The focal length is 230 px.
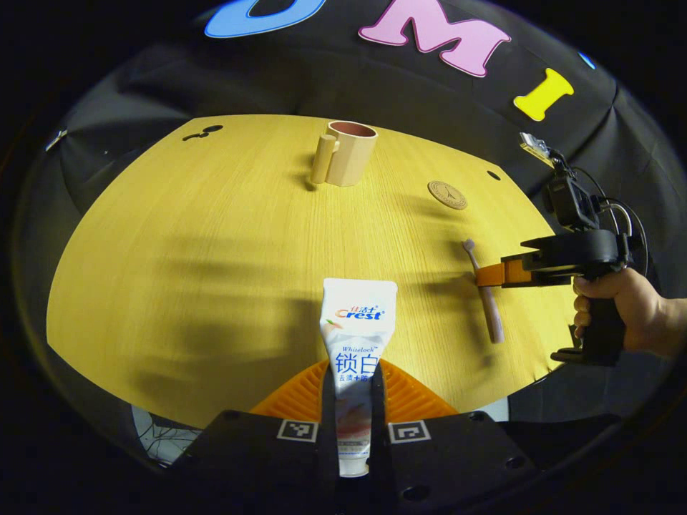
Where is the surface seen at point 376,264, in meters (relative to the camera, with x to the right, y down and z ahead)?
(0.041, 0.009, 0.279)

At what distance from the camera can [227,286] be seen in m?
0.220

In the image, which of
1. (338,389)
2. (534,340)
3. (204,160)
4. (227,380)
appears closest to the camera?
(338,389)

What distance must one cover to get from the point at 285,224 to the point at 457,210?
0.313 metres

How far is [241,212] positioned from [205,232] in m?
0.060

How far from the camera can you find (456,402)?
176 mm

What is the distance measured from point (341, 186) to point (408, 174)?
0.169 metres

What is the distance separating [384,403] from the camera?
91 mm

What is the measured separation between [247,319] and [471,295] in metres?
0.276

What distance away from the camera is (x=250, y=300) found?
0.217 meters

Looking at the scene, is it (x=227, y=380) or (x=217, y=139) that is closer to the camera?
(x=227, y=380)

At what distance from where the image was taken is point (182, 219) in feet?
0.855

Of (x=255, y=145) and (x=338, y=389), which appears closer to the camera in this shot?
(x=338, y=389)

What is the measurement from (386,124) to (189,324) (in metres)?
0.714

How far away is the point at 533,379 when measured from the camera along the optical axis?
19.8 centimetres

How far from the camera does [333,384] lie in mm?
116

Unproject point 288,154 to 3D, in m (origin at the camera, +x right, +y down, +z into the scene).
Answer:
(-0.112, -0.231, 0.402)

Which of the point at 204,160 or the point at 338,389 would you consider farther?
the point at 204,160

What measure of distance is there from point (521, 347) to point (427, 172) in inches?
17.29

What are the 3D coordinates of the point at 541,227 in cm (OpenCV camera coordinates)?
(55.7, -10.2, 46.6)

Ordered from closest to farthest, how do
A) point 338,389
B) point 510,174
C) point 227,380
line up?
point 338,389, point 227,380, point 510,174

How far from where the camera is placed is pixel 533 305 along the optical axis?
28.2cm

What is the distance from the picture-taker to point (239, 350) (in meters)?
0.182
